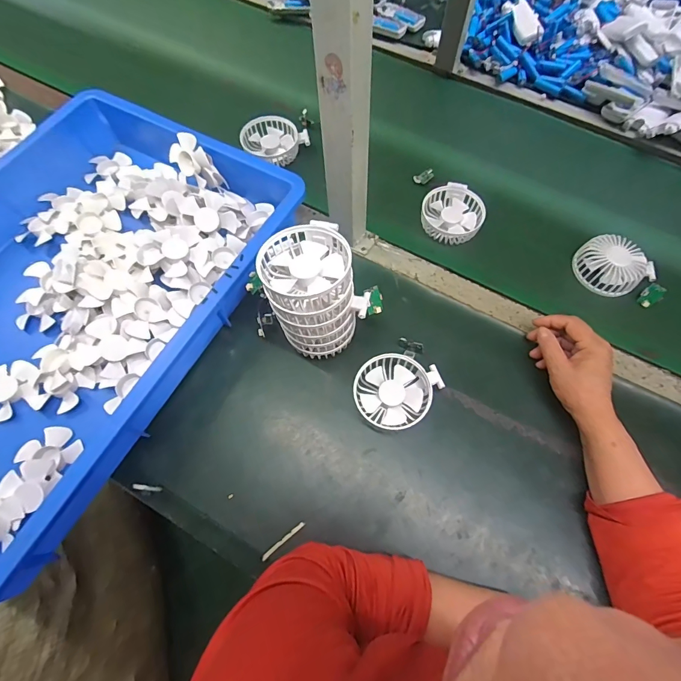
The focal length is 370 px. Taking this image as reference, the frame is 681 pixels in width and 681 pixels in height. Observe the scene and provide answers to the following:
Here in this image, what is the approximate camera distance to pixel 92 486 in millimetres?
387

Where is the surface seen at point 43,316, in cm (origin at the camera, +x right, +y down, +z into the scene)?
(-36.9, -2.9, 48.4)

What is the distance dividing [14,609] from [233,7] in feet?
3.729

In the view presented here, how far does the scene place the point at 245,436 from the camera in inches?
17.61

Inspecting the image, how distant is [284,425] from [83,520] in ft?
2.034

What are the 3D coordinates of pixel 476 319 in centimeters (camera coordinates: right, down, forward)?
(17.9, -2.6, 48.5)

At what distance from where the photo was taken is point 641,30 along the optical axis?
2.013ft

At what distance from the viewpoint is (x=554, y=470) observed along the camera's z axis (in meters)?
0.418

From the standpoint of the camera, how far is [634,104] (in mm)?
593

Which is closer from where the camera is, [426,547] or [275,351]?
[426,547]

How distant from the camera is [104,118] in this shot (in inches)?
22.29

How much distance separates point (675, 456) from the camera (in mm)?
421

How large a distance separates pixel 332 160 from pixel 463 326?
257 millimetres

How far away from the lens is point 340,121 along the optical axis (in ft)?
1.217

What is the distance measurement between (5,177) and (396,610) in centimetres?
68.5

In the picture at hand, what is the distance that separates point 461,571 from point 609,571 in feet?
0.479

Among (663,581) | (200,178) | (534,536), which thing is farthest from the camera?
(200,178)

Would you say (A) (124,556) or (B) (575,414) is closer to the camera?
(B) (575,414)

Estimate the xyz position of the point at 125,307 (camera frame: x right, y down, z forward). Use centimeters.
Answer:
(-25.4, -3.8, 45.7)

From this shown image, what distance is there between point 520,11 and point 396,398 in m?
0.709

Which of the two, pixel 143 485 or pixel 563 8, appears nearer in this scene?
pixel 143 485

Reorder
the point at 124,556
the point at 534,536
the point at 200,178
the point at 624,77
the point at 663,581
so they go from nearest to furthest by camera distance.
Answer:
the point at 663,581 < the point at 534,536 < the point at 200,178 < the point at 624,77 < the point at 124,556

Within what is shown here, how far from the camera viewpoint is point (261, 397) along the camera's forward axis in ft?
1.522
